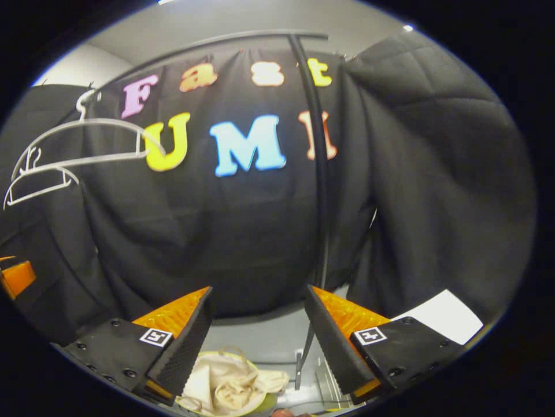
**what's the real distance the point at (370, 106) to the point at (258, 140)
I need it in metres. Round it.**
0.64 m

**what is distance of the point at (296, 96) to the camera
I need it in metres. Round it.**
0.81 m

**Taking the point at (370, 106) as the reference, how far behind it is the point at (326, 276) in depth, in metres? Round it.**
0.35 m

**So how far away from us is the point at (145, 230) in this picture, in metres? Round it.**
0.76 m

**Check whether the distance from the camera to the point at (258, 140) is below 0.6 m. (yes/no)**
No

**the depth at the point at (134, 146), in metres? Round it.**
0.73 m

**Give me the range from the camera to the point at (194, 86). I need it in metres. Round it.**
0.74 m

